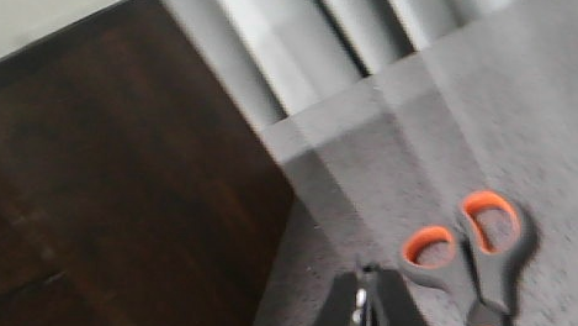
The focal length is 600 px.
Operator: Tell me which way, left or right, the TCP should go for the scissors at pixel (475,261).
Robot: right
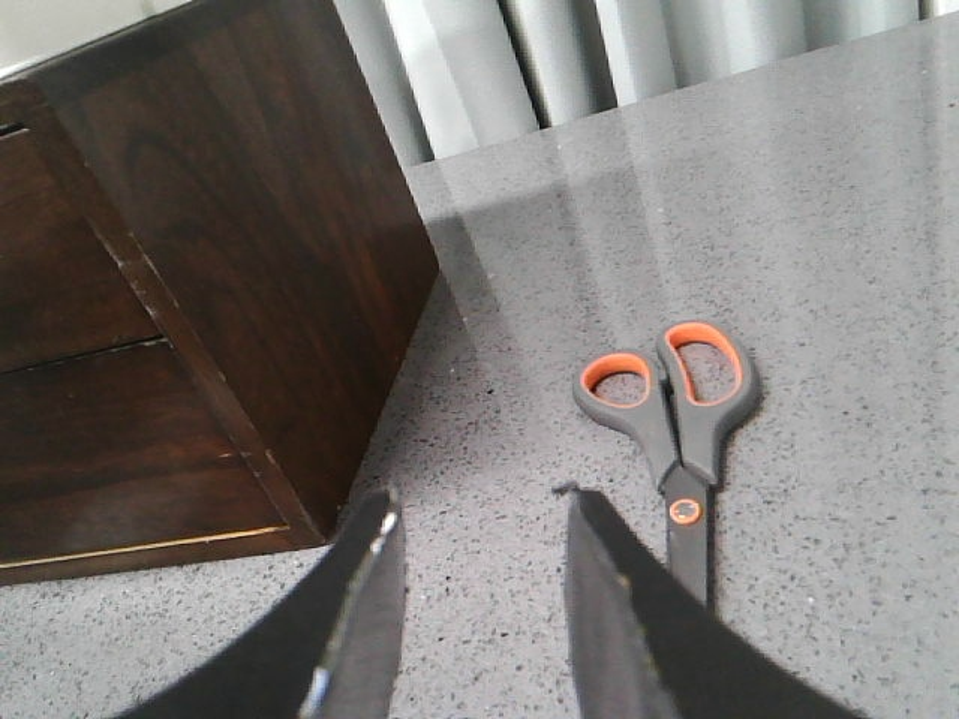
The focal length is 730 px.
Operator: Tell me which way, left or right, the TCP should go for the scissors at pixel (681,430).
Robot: right
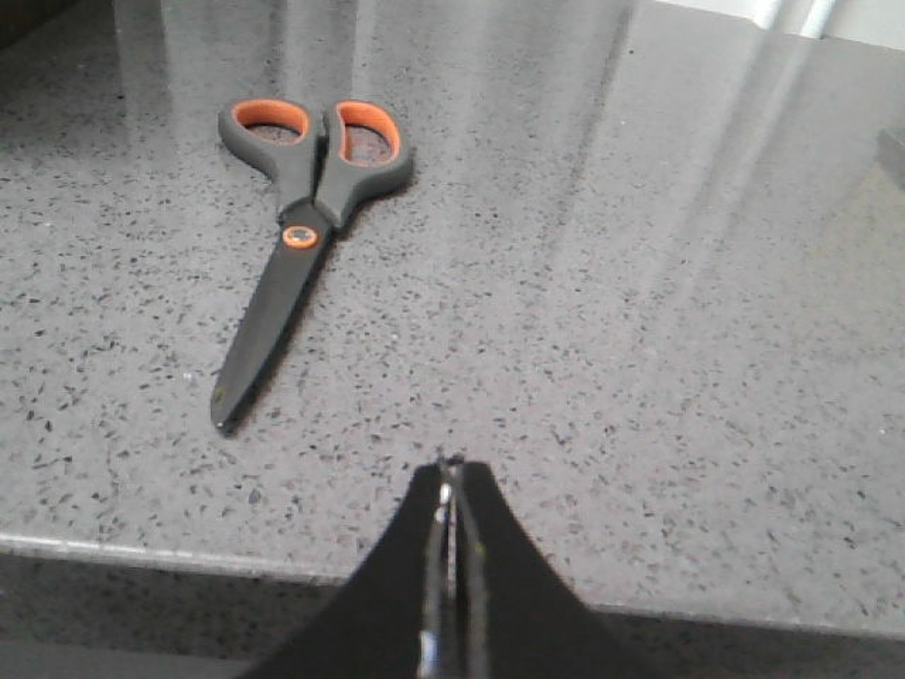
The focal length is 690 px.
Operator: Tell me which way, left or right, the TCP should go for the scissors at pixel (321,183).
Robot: left
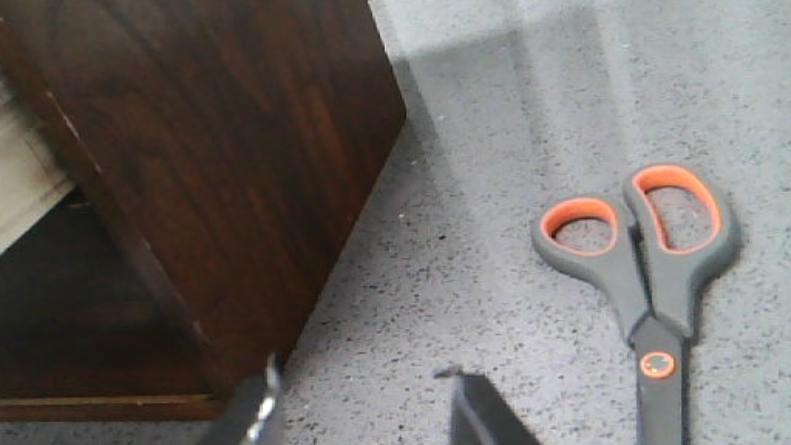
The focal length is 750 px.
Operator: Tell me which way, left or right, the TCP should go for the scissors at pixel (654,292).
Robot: right
